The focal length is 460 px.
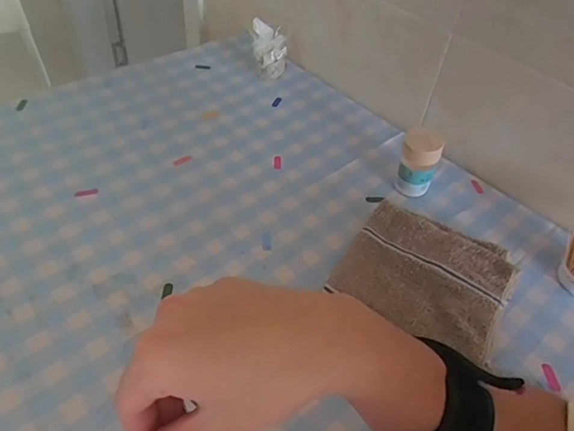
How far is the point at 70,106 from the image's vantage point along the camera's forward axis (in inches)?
27.47

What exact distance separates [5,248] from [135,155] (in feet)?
0.681

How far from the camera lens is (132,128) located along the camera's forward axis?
687mm

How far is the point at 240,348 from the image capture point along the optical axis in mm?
216

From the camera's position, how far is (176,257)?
53.2 centimetres

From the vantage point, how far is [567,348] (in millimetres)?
474

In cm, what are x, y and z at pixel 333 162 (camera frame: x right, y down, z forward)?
(6.8, -7.7, 66.5)

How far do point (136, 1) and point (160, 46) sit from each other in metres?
0.161

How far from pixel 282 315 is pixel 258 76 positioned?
0.637 metres

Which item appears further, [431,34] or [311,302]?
[431,34]

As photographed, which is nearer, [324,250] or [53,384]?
[53,384]

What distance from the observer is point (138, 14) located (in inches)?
63.16

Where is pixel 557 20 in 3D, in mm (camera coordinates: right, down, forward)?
(267, -192, 452)

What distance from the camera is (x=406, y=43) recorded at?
25.65 inches

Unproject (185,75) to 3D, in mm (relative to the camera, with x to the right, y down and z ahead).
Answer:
(-174, -238, 781)

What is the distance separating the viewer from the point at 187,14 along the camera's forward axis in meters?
1.007

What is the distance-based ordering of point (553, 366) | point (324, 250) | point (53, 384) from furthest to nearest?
point (324, 250) → point (553, 366) → point (53, 384)

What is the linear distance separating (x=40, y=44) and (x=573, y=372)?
1.799 m

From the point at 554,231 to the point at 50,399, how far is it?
0.595 metres

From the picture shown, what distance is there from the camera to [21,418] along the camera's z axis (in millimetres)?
389

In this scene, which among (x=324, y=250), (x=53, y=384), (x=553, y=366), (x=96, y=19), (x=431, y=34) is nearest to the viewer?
(x=53, y=384)

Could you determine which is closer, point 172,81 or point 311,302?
point 311,302
